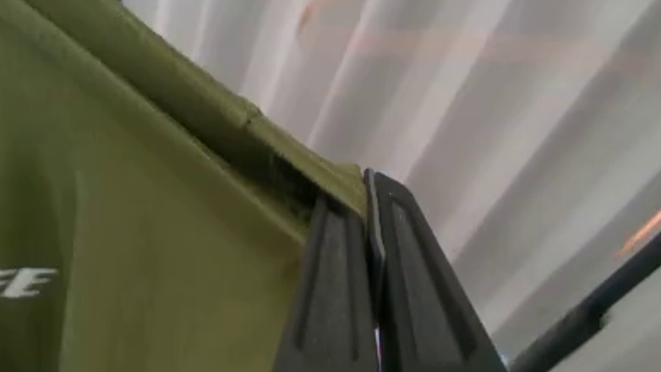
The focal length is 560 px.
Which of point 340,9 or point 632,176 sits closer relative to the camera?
point 632,176

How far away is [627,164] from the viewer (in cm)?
99.4

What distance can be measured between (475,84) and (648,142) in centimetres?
32.9

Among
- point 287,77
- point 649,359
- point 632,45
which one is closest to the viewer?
point 632,45

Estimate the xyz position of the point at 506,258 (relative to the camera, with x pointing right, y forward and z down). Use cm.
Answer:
(38.1, 121.5, 15.8)

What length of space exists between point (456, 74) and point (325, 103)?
0.326 metres

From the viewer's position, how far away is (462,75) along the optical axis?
3.717ft

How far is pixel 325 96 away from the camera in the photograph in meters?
1.325

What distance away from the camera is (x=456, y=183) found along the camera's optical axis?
4.079 ft

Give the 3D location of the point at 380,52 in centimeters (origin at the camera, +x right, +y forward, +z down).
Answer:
(10.3, 120.7, -28.9)

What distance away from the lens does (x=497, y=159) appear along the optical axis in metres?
1.156

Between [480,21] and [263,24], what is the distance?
55.9 centimetres

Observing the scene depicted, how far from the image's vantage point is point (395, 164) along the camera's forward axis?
1.273 m

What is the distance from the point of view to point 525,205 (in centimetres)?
114.2

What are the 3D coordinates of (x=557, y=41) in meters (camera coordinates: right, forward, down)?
(0.406, 1.011, -0.259)

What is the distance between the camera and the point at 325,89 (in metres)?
1.342

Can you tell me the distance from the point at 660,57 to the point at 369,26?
1.795ft

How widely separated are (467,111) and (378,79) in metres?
0.215

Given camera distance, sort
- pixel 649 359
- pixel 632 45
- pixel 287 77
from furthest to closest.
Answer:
pixel 287 77 > pixel 649 359 > pixel 632 45

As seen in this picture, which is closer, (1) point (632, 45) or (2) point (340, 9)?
(1) point (632, 45)

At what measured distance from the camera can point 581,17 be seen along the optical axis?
973mm

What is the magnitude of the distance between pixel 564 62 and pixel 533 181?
236mm
